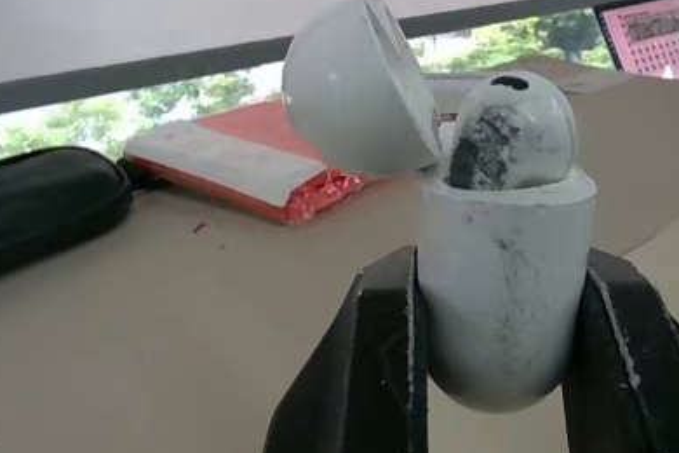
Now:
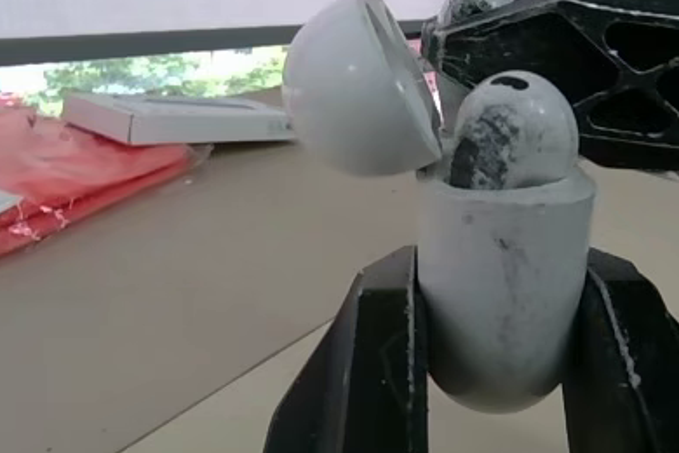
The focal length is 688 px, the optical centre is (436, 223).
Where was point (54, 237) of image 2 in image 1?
[355, 196]
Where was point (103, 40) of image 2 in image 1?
hidden
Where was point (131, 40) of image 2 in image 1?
hidden
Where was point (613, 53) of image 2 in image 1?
moved
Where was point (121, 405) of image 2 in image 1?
hidden
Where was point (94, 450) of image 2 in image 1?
hidden
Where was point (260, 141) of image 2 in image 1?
hidden
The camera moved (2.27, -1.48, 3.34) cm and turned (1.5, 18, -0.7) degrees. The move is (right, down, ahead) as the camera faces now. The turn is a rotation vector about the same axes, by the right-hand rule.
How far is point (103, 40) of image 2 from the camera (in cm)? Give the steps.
In image 1: hidden, so can't triangulate
Estimated depth ≈ 80.5 cm
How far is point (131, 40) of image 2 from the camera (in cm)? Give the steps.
In image 1: hidden, so can't triangulate
Estimated depth ≈ 83.1 cm
